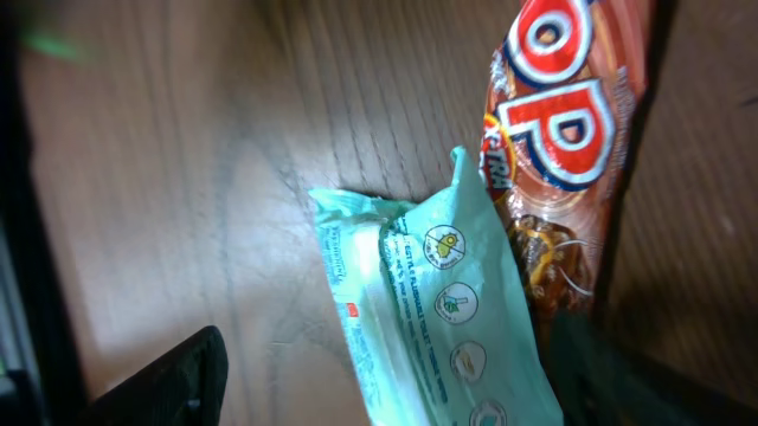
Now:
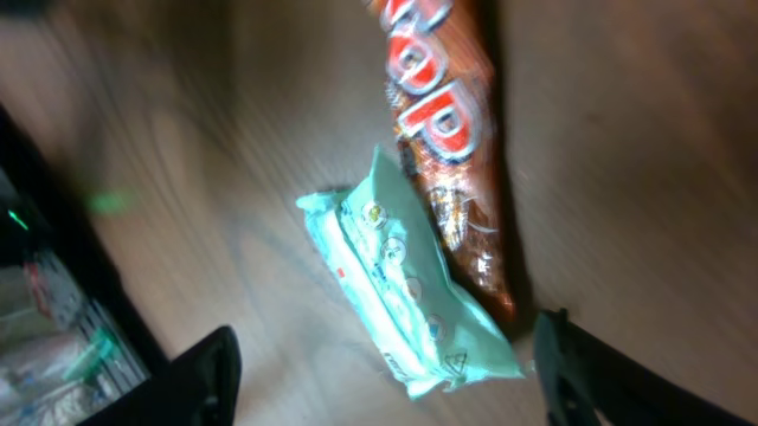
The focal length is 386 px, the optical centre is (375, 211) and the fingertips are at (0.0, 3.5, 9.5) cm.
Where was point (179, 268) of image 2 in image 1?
[129, 166]
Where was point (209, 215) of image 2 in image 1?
[207, 112]
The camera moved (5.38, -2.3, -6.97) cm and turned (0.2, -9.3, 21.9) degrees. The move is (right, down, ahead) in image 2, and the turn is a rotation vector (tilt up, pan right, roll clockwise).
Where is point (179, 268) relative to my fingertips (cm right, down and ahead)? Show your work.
Match in image 1: (129, 166)
Lens distortion: small
Without the rotation = (129, 166) rotated by (-0.2, 9.3, -21.9) degrees = (209, 247)
Disparity in x = 209 - 179 = 30 px
Pixels from centre = 209 - 375 = -166 px
Depth = (focal length × move right - pixels from centre × move ahead) / disparity = (386 × 5.38 - (-166) × (-6.97)) / 30 = (2076.68 - 1157.02) / 30 = 919.66 / 30 = 30.7 cm
Right of the camera ≈ -15.8 cm
Down from the camera ≈ 4.5 cm
From the fingertips = (right, down, depth) - fingertips = (-15.8, 4.5, 30.7) - (0.0, 3.5, 9.5) = (-15.8, 1.0, 21.2) cm
Would the fingertips close on that exact spot? no
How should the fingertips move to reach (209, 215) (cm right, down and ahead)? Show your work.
Match in image 1: (207, 112)
Lens distortion: small
Without the rotation = (207, 112) rotated by (-0.2, 9.3, -21.9) degrees = (253, 173)
Disparity in x = 253 - 209 = 44 px
Pixels from centre = 253 - 375 = -122 px
Depth = (focal length × move right - pixels from centre × move ahead) / disparity = (386 × 5.38 - (-122) × (-6.97)) / 44 = (2076.68 - 850.34) / 44 = 1226.34 / 44 = 27.9 cm
Right of the camera ≈ -12.2 cm
Down from the camera ≈ 0.3 cm
From the fingertips = (right, down, depth) - fingertips = (-12.2, 0.3, 27.9) - (0.0, 3.5, 9.5) = (-12.2, -3.2, 18.4) cm
Would the fingertips close on that exact spot? no
